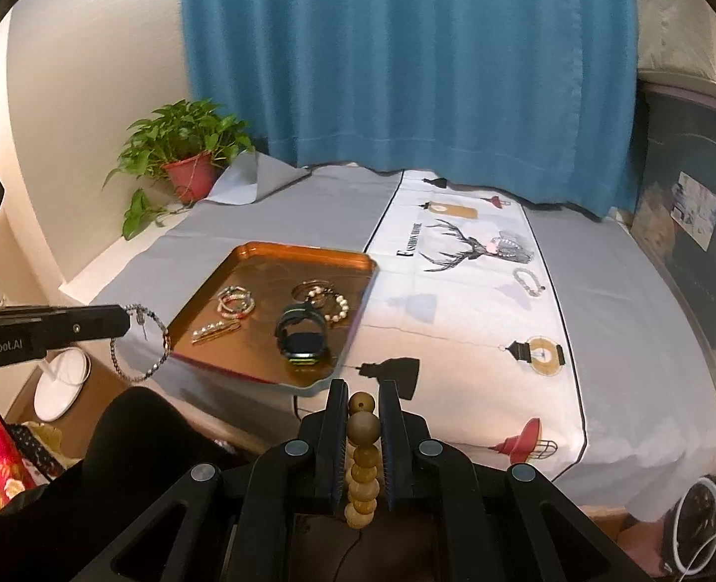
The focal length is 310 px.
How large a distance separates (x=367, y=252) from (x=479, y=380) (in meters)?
0.281

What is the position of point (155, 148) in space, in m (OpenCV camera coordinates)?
(-0.524, -0.377, 0.607)

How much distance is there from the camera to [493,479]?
0.217 ft

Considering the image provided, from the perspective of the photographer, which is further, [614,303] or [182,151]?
[182,151]

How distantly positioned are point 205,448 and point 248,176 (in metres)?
0.674

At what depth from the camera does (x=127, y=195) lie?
0.654m

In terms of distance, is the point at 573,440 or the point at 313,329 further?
the point at 313,329

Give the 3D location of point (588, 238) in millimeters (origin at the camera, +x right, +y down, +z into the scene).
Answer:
(531, -130, 554)

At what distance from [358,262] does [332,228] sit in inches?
5.43

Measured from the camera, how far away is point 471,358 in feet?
1.075

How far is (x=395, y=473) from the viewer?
7.0cm

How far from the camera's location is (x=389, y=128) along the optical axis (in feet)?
2.284

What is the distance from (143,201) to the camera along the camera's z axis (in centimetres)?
67.3

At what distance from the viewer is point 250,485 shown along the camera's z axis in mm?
61

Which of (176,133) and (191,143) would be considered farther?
(191,143)

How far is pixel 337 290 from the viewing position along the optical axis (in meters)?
0.432

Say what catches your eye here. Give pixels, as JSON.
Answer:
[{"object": "wooden bead bracelet", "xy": [363, 428]}, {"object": "chain", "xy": [139, 343]}]

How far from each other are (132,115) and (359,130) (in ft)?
2.159
